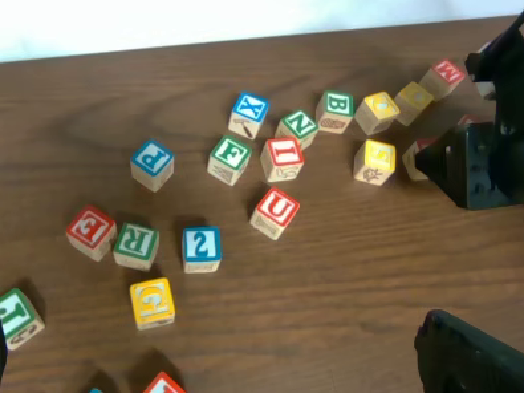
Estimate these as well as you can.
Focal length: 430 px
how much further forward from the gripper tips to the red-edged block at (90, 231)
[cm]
22.7 centimetres
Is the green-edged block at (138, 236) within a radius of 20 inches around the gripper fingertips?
yep
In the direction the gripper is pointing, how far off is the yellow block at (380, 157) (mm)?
312 millimetres
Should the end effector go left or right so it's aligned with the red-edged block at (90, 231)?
left
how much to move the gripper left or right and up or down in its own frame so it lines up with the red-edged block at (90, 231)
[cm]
left 9.5 centimetres, then down 11.7 centimetres
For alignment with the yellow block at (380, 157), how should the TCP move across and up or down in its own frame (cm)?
right 16.6 centimetres, then down 8.7 centimetres
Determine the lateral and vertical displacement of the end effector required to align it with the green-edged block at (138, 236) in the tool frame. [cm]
left 5.6 centimetres, then down 12.2 centimetres
